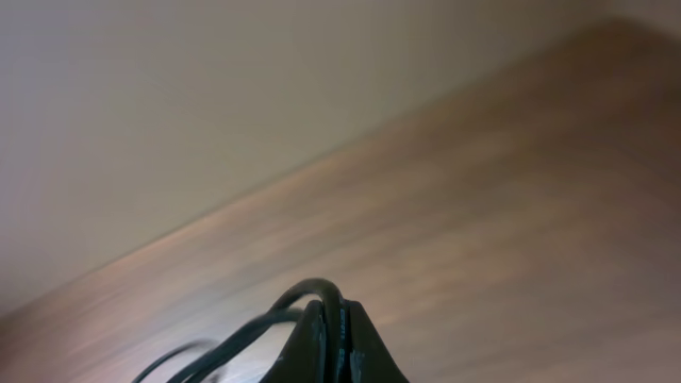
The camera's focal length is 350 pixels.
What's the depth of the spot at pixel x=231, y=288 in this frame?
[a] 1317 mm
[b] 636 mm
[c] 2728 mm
[b]
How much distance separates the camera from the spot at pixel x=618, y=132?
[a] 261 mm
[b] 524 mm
[b]
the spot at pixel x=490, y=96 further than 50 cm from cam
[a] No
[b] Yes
[b]
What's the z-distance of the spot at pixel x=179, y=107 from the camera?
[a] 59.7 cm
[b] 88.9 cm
[a]
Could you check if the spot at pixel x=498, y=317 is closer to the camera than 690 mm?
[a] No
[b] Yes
[b]
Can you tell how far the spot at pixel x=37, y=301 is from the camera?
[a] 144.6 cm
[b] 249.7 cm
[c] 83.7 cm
[c]
